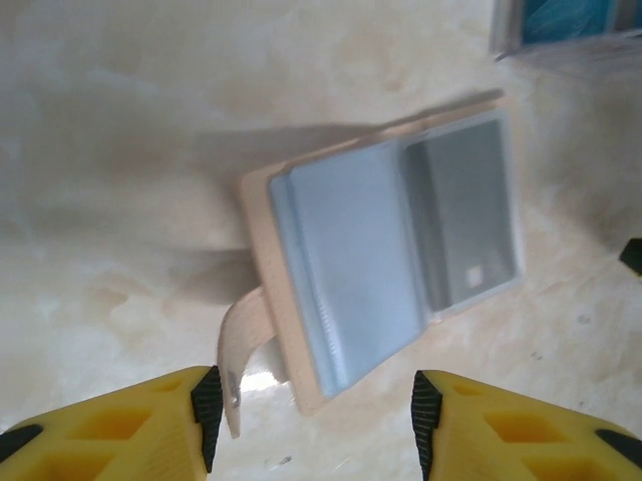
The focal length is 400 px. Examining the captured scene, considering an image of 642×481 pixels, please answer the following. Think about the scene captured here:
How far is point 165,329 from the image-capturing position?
0.15m

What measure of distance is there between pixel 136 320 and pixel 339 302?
7.9 centimetres

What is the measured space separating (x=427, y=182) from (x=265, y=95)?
3.28 inches

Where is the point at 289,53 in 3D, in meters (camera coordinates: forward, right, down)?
(0.154, -0.010, -0.075)

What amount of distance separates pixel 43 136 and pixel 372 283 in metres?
0.13

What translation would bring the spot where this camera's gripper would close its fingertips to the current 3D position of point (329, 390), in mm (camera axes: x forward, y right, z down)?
(76, 6, 29)

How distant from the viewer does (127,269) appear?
14.0cm

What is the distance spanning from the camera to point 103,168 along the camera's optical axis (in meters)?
0.13

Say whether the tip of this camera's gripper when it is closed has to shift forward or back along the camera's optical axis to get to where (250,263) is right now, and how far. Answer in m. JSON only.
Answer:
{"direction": "forward", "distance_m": 0.066}

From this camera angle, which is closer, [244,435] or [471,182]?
[244,435]

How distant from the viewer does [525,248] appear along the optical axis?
0.777 feet

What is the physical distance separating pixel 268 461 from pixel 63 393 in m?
0.09

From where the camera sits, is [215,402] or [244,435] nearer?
[215,402]

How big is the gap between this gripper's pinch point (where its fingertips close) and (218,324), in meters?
0.08

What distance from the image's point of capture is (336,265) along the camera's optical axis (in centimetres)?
16.4

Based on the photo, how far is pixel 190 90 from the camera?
0.460ft

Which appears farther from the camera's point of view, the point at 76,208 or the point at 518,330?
the point at 518,330

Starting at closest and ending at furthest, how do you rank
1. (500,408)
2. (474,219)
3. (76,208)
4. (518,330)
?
(500,408)
(76,208)
(474,219)
(518,330)

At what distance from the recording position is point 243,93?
0.15m

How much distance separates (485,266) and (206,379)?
16.7 centimetres

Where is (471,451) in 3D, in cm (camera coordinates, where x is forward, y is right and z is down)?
(6.2, 2.5, 3.3)

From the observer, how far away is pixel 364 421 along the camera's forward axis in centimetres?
20.1

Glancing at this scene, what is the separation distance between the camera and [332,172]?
6.31 inches

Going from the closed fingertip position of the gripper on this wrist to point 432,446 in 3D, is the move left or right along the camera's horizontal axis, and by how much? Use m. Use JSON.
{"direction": "right", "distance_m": 0.023}

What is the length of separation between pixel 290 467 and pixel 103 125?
166mm

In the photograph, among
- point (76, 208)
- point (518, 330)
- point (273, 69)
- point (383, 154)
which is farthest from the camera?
point (518, 330)

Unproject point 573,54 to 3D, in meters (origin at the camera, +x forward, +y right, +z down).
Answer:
(0.198, 0.131, -0.096)
